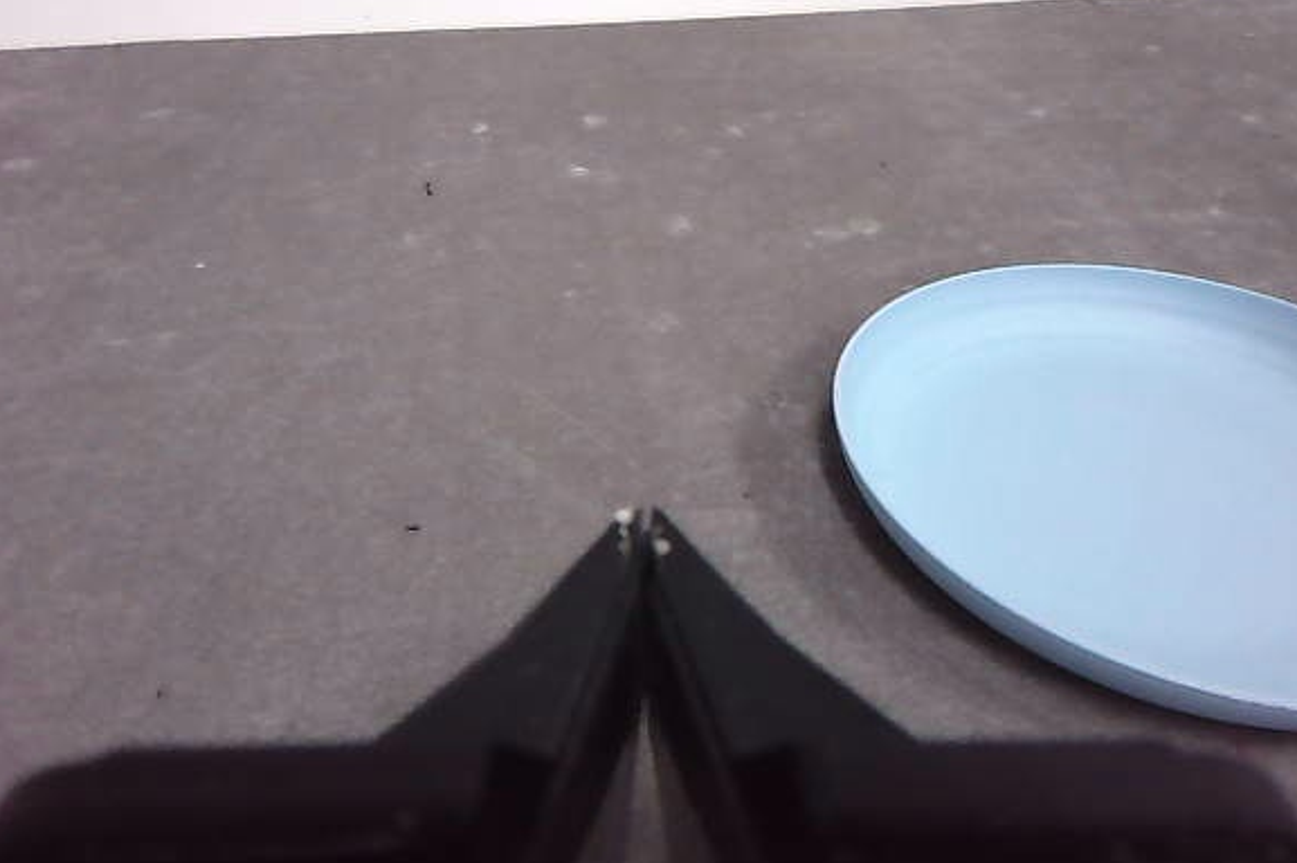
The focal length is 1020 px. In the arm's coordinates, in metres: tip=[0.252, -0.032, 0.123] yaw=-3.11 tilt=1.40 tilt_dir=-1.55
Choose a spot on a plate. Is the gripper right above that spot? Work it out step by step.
Plate: pixel (1120, 477)
Spot straight below the gripper: below the image
Offset right in the image ≈ 0.152 m
Offset up in the image ≈ 0.155 m
Image right, in the arm's axes = (cos(yaw), sin(yaw)) = (cos(-3.11), sin(-3.11)) = (-1.000, -0.032)
Image up, in the arm's axes = (-sin(yaw), cos(yaw)) = (0.032, -1.000)
Move = offset right × image right + offset up × image up = 0.152 × (-1.000, -0.032) + 0.155 × (0.032, -1.000) = (-0.147, -0.160) m
New position = tip + move = (0.252, -0.032) + (-0.147, -0.160) = (0.105, -0.192) m
Distance to move = √((-0.147)² + (-0.160)²) = 0.217 m
Lined up (within 0.02 m)? 0.217 ≥ 0.02, so no
